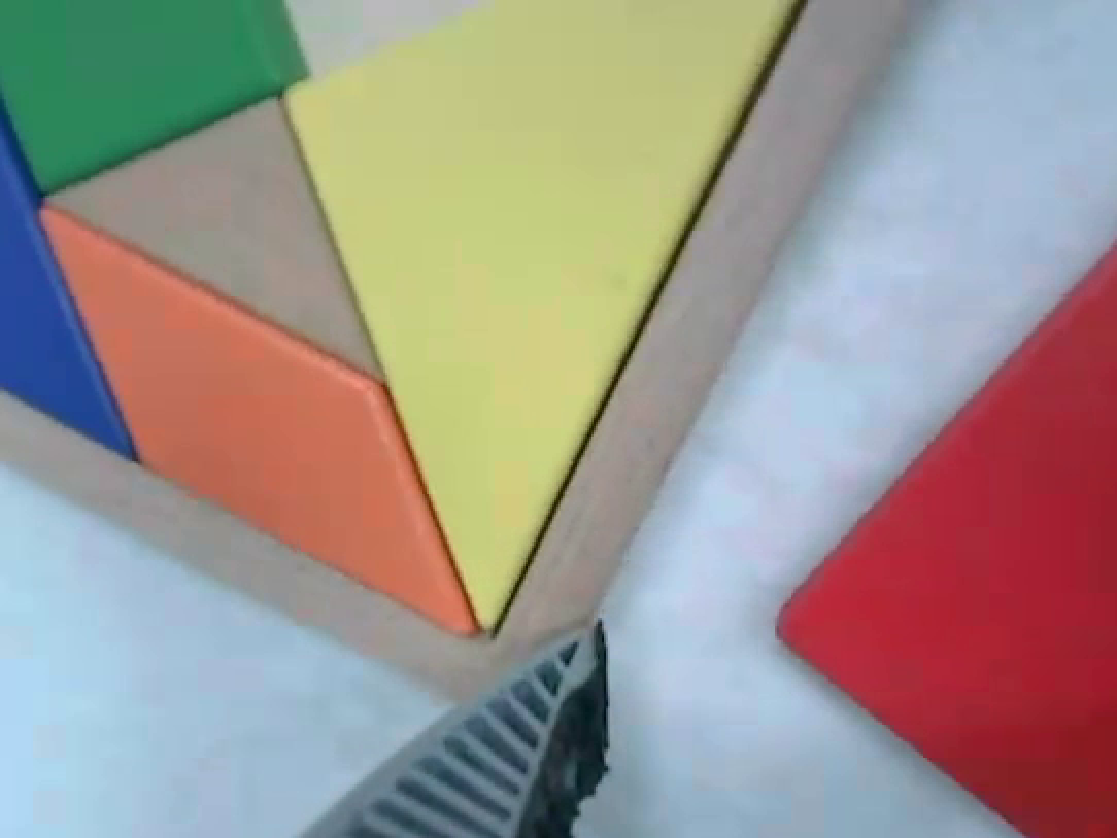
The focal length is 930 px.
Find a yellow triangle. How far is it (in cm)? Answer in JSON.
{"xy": [516, 163], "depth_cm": 11.3}
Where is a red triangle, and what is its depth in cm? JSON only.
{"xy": [996, 612], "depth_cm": 12.0}
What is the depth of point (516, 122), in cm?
11.2
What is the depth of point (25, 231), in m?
0.12
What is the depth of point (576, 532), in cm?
12.6
